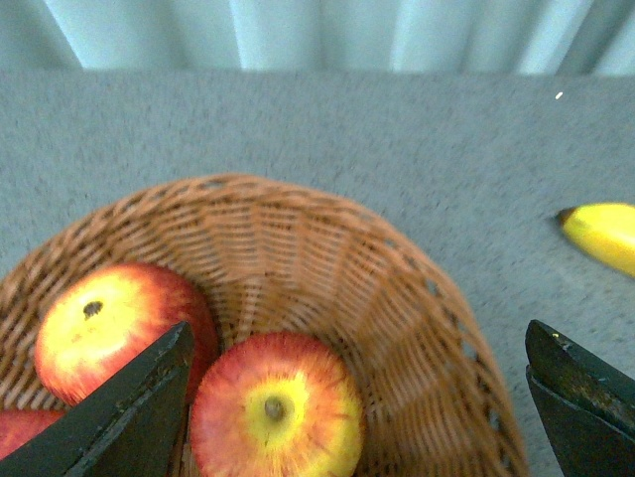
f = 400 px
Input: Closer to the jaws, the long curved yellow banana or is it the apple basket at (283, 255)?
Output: the apple basket
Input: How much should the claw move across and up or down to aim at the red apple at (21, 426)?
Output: left 11.3 cm, down 5.5 cm
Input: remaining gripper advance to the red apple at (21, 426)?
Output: roughly 1.0 cm
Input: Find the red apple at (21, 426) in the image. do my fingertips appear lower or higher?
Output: higher
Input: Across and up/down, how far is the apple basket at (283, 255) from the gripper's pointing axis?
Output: left 2.8 cm, down 4.7 cm
